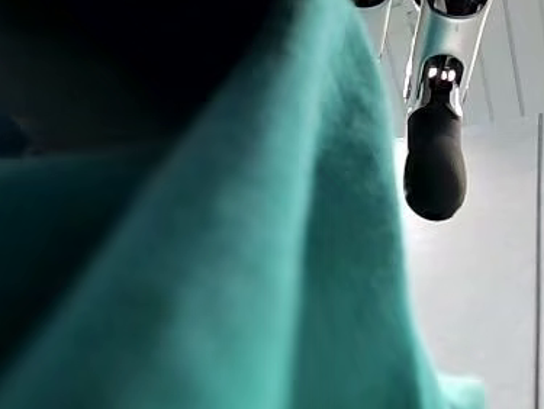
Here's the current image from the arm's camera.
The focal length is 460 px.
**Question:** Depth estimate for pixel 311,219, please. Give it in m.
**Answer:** Around 0.062 metres

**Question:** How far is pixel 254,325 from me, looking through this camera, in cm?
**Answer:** Around 5.2 centimetres

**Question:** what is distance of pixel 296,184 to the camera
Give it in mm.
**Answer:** Around 61 millimetres

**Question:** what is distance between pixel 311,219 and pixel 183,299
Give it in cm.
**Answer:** Around 2.1 centimetres

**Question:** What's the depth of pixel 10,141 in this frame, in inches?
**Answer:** Around 4.0 inches

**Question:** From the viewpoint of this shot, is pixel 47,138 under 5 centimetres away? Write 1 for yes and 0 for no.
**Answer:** 0

